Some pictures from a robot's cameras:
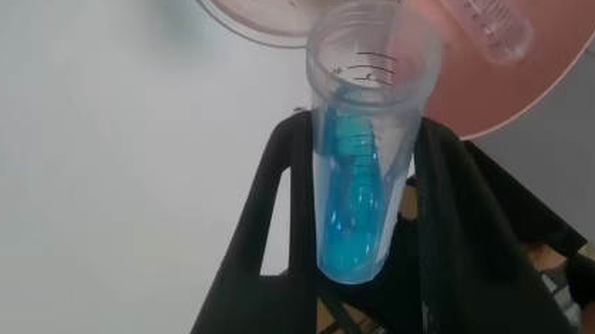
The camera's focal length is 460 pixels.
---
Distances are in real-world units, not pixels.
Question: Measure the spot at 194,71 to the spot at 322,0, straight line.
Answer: The 3D distance between the spot at 194,71 and the spot at 322,0 comes to 0.079 meters.

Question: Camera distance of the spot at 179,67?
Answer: In this image, the depth of the spot at 179,67 is roughly 0.238 meters.

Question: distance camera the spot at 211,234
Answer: The spot at 211,234 is at a depth of 0.330 meters.

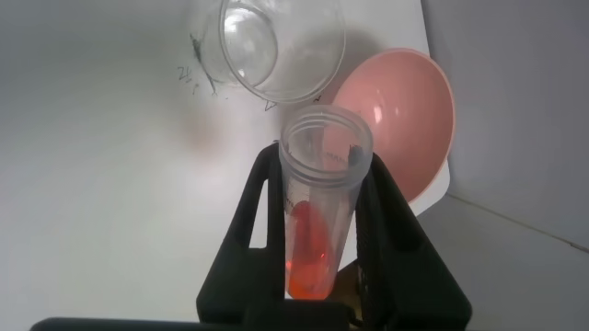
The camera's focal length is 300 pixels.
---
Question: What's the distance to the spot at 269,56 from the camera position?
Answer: The spot at 269,56 lies at roughly 0.274 meters from the camera.

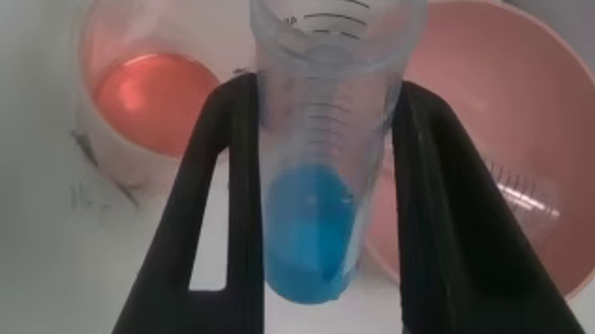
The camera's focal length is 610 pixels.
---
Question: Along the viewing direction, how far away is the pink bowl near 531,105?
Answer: From where the picture was taken, the pink bowl near 531,105 is about 0.323 meters away.

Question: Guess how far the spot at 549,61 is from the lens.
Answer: The distance from the camera to the spot at 549,61 is 0.307 meters.

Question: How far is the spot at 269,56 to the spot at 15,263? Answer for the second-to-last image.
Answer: The spot at 269,56 and the spot at 15,263 sit about 0.272 meters from each other.

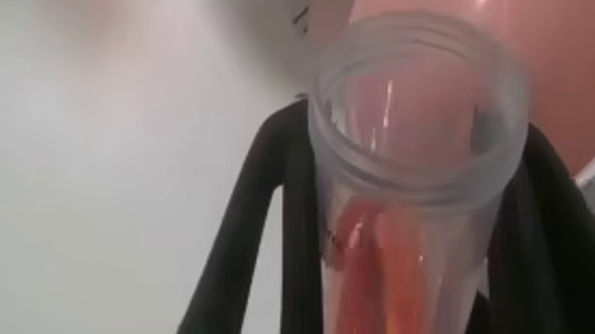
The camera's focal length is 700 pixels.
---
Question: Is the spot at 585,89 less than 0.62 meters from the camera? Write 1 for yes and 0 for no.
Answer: 1

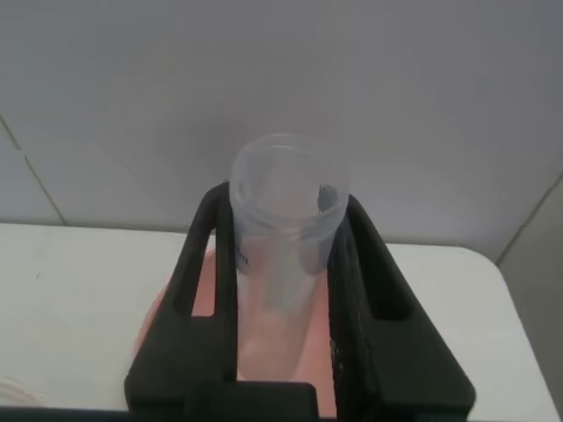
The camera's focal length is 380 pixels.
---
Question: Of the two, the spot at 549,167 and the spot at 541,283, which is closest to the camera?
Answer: Between the spot at 541,283 and the spot at 549,167, the nearer to the camera turns out to be the spot at 549,167.

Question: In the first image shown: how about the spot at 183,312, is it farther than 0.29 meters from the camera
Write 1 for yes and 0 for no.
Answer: 1

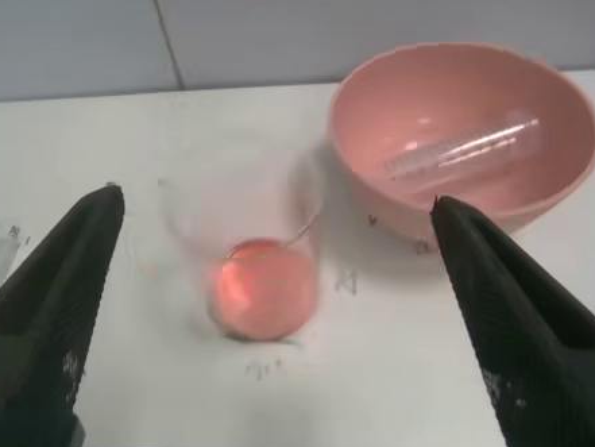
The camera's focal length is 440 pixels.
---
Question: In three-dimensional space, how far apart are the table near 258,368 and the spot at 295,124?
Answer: The vector from the table near 258,368 to the spot at 295,124 has a length of 0.211 meters.

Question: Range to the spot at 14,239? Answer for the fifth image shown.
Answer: Relative to the camera, the spot at 14,239 sits at a depth of 0.333 meters.

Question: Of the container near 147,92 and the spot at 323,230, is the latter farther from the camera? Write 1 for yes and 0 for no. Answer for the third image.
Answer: 0

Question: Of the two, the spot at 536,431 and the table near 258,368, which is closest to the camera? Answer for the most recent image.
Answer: Measured from the camera, the closer of the spot at 536,431 and the table near 258,368 is the spot at 536,431.

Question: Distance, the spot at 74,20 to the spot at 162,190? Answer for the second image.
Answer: As the crow flies, the spot at 74,20 to the spot at 162,190 is 0.144 meters.

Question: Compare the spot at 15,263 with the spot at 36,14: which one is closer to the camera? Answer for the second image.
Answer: Of the spot at 15,263 and the spot at 36,14, nearest the camera position is the spot at 36,14.

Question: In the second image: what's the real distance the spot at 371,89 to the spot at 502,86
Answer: The Euclidean distance from the spot at 371,89 to the spot at 502,86 measures 0.134 meters.

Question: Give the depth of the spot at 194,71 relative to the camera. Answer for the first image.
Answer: The distance between the lens and the spot at 194,71 is 0.243 meters.

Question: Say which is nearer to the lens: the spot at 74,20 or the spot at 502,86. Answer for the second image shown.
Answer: Of the spot at 502,86 and the spot at 74,20, the one nearer the lens is the spot at 74,20.

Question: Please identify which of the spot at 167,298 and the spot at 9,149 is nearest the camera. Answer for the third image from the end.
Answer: For the spot at 167,298 versus the spot at 9,149, closer to the camera is the spot at 9,149.

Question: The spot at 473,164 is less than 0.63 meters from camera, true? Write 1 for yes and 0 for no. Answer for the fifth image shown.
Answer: 1

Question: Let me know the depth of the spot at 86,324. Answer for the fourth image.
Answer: The camera's distance to the spot at 86,324 comes out to 0.302 meters.

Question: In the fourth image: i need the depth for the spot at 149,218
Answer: The camera is separated from the spot at 149,218 by 0.291 meters.

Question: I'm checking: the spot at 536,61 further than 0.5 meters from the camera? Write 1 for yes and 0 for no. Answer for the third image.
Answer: 0

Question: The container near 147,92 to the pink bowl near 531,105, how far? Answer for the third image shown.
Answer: The 3D distance between the container near 147,92 and the pink bowl near 531,105 comes to 0.199 meters.

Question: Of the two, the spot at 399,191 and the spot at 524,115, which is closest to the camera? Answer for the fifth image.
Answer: Checking the spot at 399,191 against the spot at 524,115, the one with less depth is the spot at 524,115.

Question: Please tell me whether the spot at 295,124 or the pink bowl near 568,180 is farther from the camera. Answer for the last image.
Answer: Of the spot at 295,124 and the pink bowl near 568,180, the camera is farther from the spot at 295,124.

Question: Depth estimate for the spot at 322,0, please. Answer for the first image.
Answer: The estimated depth of the spot at 322,0 from the camera is 0.248 meters.

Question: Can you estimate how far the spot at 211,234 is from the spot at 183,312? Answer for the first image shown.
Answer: The distance separating the spot at 183,312 and the spot at 211,234 is roughly 0.086 meters.

